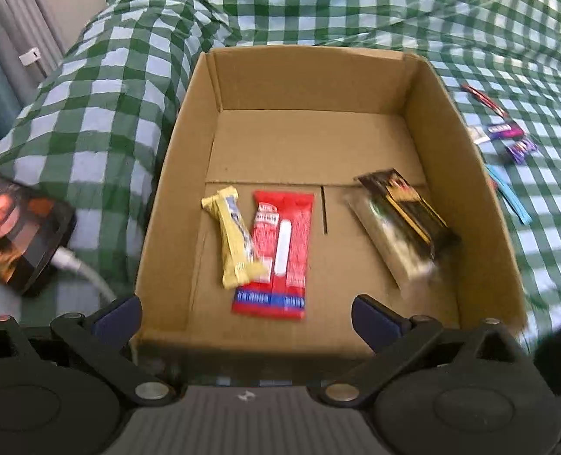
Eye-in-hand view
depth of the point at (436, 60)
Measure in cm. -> 53.8
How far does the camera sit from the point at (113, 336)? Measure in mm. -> 100
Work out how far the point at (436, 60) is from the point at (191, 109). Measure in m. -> 0.521
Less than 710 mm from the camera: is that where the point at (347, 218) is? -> yes
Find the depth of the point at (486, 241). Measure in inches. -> 9.2
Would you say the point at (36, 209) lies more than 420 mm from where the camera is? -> no
